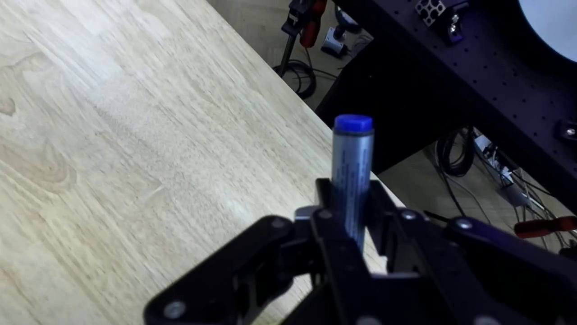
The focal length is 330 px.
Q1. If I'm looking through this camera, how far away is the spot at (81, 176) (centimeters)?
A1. 32.3

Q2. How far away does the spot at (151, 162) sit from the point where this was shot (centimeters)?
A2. 34.3

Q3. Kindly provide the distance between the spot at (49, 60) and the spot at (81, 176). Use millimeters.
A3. 135

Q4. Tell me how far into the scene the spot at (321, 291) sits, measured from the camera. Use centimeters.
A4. 9.1

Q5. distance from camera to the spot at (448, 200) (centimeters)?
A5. 125.9

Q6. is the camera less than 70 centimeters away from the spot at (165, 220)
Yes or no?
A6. Yes

